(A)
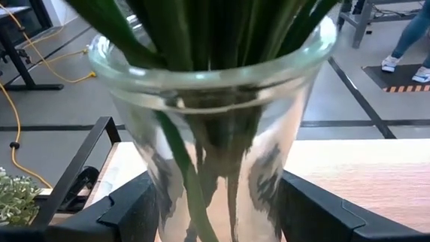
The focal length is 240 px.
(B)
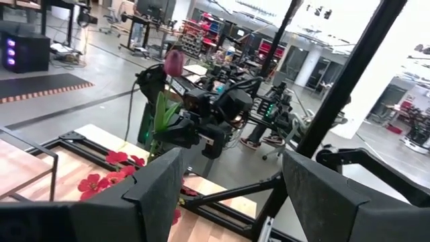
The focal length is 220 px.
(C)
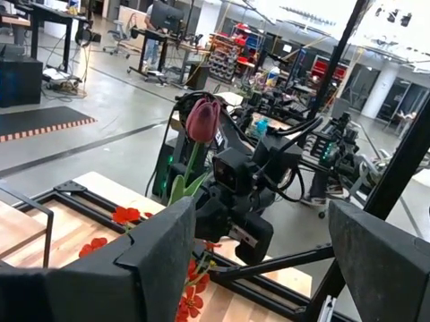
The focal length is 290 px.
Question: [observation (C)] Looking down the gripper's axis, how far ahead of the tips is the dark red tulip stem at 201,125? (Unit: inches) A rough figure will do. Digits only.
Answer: 8

